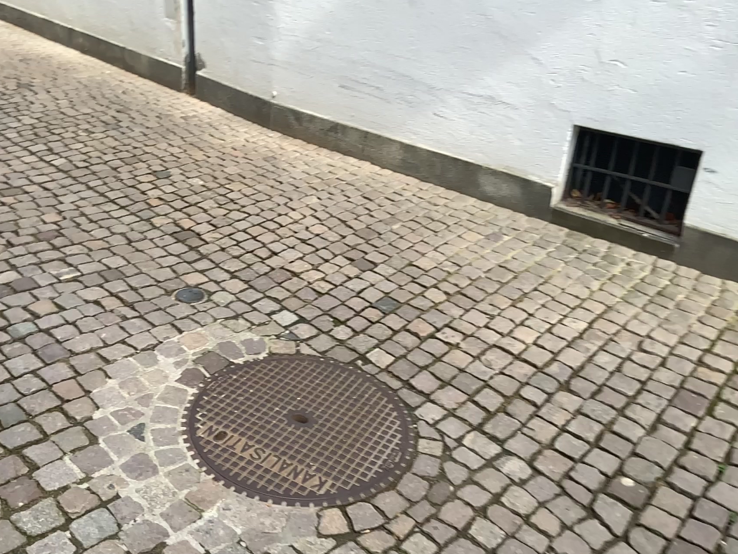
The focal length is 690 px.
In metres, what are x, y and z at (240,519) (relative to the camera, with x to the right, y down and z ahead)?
(-0.34, 0.63, 1.80)

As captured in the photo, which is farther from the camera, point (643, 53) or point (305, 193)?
point (305, 193)

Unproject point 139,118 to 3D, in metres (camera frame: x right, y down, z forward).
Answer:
(-1.59, -1.10, 4.74)

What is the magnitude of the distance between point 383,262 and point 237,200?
3.13ft

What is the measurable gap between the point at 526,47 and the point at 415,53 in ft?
2.18

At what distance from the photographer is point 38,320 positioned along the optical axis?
245 cm

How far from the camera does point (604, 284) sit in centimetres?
309

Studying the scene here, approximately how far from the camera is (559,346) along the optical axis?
8.82ft

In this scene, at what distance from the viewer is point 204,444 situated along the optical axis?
2036mm

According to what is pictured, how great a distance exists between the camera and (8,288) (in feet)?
8.62

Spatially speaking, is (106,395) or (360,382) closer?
(106,395)

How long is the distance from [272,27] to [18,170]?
182 cm

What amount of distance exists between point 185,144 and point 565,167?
232 cm

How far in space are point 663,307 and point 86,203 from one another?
274cm

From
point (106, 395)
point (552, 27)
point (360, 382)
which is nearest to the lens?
point (106, 395)

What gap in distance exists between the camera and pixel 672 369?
8.48 feet

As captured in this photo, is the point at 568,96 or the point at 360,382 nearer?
the point at 360,382

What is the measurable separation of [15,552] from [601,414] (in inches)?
70.2

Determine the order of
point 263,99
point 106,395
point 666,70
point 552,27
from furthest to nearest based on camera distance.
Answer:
point 263,99
point 552,27
point 666,70
point 106,395

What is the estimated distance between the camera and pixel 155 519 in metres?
1.75

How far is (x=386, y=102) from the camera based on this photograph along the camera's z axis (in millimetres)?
4090

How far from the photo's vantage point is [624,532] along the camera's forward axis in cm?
193

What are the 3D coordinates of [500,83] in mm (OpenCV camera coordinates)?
(677, -1000, 3599)
